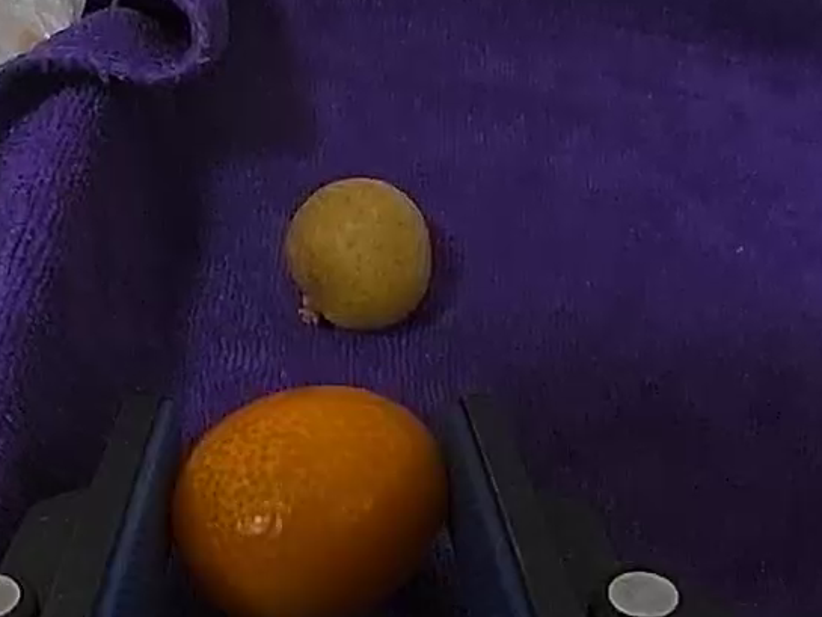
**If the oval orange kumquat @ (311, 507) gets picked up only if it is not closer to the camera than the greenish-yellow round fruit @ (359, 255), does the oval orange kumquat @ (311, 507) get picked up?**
no

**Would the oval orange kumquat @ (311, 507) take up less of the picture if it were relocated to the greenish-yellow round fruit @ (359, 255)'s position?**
yes

